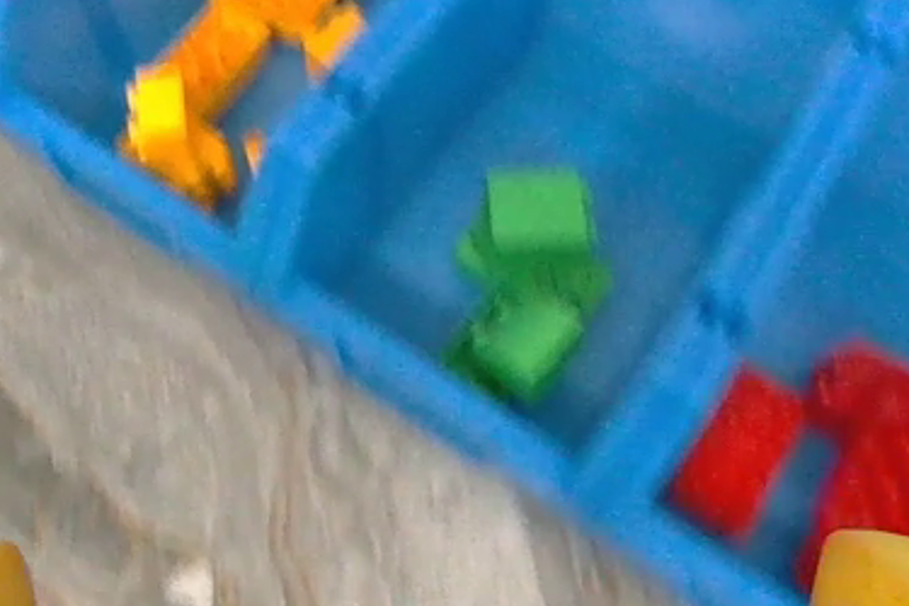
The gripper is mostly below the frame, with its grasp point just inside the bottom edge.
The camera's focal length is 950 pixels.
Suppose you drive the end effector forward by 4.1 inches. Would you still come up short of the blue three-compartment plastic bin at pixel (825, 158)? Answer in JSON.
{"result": true}
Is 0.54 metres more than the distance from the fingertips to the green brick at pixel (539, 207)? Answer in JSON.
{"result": true}
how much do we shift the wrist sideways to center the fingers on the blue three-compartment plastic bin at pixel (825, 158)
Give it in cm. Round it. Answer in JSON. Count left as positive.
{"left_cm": -15}
